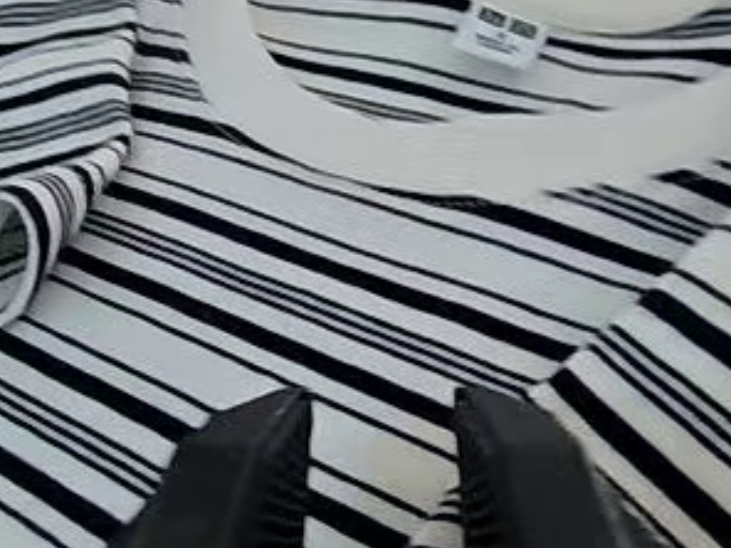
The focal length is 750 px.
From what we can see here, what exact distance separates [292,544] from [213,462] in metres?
0.015

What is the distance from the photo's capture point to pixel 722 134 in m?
0.141

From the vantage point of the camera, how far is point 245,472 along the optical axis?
73 millimetres

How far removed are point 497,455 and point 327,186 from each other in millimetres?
95

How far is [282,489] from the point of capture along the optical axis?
0.260ft

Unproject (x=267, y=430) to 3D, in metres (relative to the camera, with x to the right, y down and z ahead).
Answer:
(-0.011, 0.018, 0.083)

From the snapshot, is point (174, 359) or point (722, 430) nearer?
point (722, 430)

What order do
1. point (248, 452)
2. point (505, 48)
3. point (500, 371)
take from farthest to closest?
1. point (505, 48)
2. point (500, 371)
3. point (248, 452)

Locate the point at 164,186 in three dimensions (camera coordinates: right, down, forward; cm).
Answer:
(-4.5, -1.9, 17.3)

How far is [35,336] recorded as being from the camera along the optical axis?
155 mm

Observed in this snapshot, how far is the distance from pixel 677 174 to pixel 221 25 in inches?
4.61

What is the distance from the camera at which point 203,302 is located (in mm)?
152

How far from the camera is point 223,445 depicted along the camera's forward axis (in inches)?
3.09

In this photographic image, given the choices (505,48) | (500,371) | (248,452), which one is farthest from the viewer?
(505,48)

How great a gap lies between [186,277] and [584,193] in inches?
3.20

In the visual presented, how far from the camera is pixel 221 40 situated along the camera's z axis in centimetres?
19.4

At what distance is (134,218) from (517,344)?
9.0 centimetres

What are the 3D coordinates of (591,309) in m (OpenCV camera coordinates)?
(0.039, 0.006, 0.129)

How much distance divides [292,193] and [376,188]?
0.060 ft

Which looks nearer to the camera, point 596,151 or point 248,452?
point 248,452

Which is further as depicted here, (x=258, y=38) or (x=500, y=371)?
(x=258, y=38)

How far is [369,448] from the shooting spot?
12.4 cm

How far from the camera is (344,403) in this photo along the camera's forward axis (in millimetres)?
131
